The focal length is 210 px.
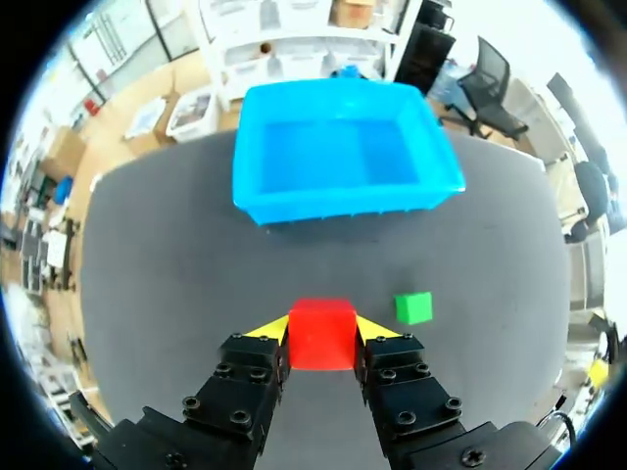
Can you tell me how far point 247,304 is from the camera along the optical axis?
20.7 cm

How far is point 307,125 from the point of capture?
25.7 cm

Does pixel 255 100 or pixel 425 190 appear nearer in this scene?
pixel 425 190

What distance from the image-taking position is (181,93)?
3.310 ft

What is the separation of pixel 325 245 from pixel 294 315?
13.8 centimetres

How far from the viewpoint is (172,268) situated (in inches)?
8.20

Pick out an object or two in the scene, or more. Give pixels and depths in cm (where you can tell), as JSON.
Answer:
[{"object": "red cube", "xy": [320, 334], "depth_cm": 9.2}, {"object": "blue plastic box", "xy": [342, 202]}, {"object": "green cube", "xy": [412, 307], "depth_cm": 18.8}]

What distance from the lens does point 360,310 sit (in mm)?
212

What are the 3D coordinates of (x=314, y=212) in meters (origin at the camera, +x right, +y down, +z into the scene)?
(-0.008, -0.028, 0.213)

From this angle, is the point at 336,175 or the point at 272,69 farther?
the point at 272,69

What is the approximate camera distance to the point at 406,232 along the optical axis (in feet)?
0.773

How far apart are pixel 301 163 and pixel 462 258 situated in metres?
0.249

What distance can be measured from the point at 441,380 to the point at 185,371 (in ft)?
1.074

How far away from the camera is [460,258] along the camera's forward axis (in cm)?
23.3

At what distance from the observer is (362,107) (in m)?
0.243

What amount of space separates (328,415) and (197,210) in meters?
0.302

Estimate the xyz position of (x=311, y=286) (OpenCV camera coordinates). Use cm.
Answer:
(-1.2, 5.0, 21.5)

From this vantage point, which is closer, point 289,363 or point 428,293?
point 289,363
